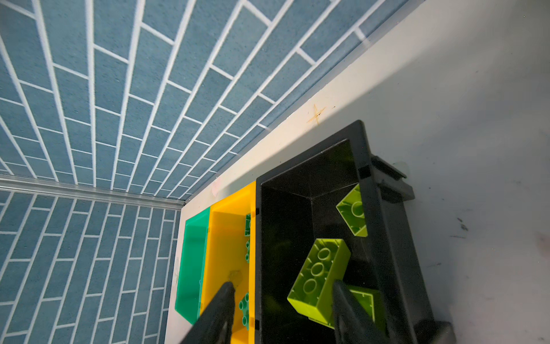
Q1. is the black bin at column 300, row 190 over 5 cm off the gripper axis?
A1. No.

Q2. On the screen, which way vertically is the black bin at column 300, row 190 from the yellow bin at column 226, row 265? Up or down?
A2. Up.

Q3. Seen in this image, does the yellow bin at column 226, row 265 lie left or right of the gripper?
A3. Left.

